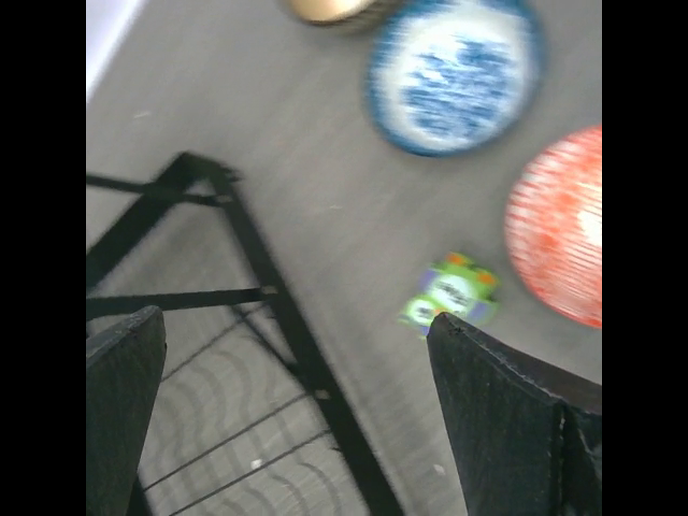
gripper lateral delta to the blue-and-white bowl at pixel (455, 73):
11.6 centimetres to the right
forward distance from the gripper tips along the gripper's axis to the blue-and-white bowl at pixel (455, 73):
24.8 centimetres
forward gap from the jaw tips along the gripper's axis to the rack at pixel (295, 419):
7.5 centimetres
